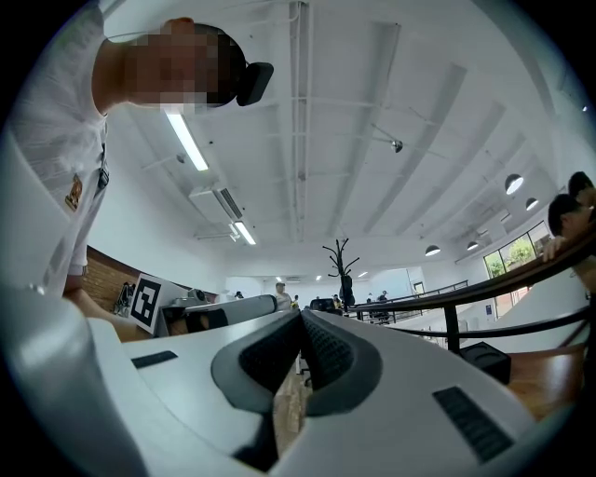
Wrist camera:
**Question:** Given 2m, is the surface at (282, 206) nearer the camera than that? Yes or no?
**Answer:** No.

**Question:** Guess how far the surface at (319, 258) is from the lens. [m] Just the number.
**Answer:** 5.75

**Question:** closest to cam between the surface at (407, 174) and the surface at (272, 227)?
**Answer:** surface at (407, 174)

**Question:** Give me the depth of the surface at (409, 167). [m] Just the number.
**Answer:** 2.98

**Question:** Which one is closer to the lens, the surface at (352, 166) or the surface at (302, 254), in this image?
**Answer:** surface at (352, 166)

